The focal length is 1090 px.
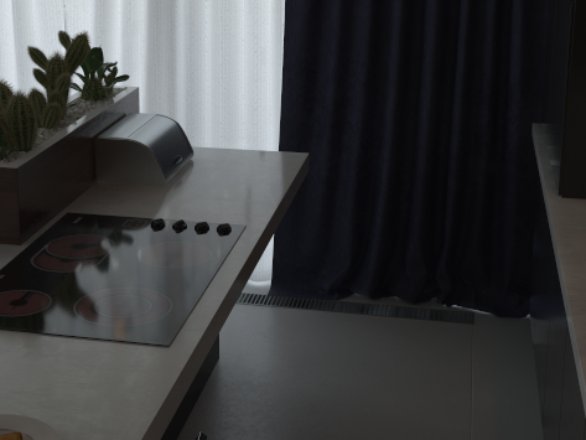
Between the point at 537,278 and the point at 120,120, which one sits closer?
the point at 120,120

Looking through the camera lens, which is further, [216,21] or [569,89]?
[216,21]

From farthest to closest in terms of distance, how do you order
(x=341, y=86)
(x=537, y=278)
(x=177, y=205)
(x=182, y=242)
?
(x=341, y=86)
(x=537, y=278)
(x=177, y=205)
(x=182, y=242)

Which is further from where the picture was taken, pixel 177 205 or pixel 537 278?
pixel 537 278

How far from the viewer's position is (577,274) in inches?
104

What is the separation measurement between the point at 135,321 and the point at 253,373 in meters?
1.54

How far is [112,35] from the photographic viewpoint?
436 centimetres

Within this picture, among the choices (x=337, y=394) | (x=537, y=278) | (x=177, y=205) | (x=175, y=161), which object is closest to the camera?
(x=177, y=205)

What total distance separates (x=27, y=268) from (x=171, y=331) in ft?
1.67

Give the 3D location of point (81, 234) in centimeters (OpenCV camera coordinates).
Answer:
(-55, 4, 282)

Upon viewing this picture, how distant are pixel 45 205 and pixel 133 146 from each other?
414mm

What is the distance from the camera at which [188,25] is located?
4.28 m

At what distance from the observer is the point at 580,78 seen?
3096 millimetres

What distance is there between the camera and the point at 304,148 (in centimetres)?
433

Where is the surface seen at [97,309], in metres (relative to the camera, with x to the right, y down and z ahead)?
(-0.42, 0.19, 2.36)

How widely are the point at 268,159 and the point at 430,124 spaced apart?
2.83ft

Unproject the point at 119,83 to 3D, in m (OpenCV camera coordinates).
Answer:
(-0.72, -0.56, 4.45)

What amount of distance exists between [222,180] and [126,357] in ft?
4.06

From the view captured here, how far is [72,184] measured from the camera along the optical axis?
3.08 metres

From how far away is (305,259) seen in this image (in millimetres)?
4481

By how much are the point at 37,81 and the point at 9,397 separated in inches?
53.0

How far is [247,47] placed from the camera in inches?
170

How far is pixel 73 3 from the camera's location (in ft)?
14.2
